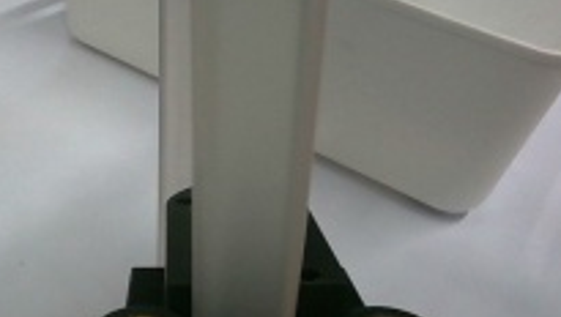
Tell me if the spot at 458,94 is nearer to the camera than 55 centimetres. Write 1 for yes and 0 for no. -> 1
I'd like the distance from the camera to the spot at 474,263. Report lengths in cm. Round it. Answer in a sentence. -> The camera sees the spot at 474,263 at a depth of 29 centimetres.
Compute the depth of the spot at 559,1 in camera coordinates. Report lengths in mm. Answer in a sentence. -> The spot at 559,1 sits 333 millimetres from the camera.
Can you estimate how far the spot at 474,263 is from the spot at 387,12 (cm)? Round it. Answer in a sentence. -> From the spot at 387,12 to the spot at 474,263 it is 12 centimetres.
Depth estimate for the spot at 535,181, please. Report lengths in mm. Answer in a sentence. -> The estimated depth of the spot at 535,181 from the camera is 359 millimetres.
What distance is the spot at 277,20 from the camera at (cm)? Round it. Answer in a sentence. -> Relative to the camera, the spot at 277,20 sits at a depth of 6 centimetres.
